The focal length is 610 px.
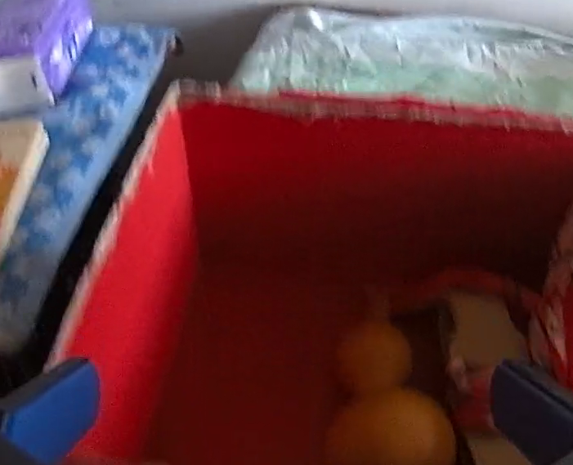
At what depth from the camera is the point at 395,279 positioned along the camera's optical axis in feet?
1.194

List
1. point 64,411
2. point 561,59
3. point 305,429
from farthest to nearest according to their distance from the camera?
point 561,59 → point 305,429 → point 64,411

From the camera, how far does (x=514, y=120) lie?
277mm

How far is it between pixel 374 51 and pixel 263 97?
1.053 ft

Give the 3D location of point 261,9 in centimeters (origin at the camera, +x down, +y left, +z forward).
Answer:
(-26.5, 3.1, 69.1)

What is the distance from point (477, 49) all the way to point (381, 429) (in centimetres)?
45.9

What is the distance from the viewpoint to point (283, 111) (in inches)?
11.36

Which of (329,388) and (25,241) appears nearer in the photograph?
(329,388)

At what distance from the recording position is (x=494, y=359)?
29.3cm

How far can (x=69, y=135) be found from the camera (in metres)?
0.505

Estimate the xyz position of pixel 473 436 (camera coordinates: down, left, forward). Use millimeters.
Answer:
(98, -89, 269)

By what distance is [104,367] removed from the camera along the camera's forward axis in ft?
0.731

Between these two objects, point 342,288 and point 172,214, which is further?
point 342,288

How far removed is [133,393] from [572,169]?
0.243 metres

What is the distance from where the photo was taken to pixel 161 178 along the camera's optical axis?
0.280m

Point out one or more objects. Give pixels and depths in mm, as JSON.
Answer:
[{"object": "patterned packet", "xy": [490, 335], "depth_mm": 303}, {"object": "orange gourd-shaped toy", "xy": [387, 429], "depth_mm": 247}, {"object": "green sheet", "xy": [449, 57], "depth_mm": 572}, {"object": "purple pack", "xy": [32, 41], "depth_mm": 503}, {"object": "blue cloth", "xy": [89, 131], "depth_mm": 510}, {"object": "red cardboard box", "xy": [285, 196], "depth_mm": 331}]

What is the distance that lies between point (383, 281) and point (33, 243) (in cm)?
25.2

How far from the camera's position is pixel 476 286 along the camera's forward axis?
319 millimetres
